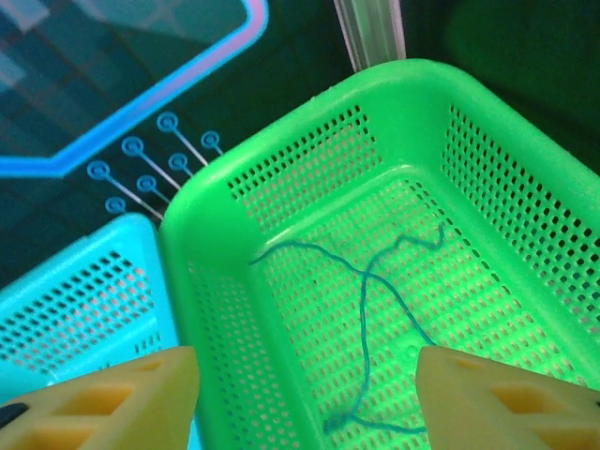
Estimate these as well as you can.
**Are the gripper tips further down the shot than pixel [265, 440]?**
No

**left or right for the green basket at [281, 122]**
Left

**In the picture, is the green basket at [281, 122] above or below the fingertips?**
Above

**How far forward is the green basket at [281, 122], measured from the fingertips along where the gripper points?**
Around 9.3 inches

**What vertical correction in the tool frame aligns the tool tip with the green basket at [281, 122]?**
0.7 inches up

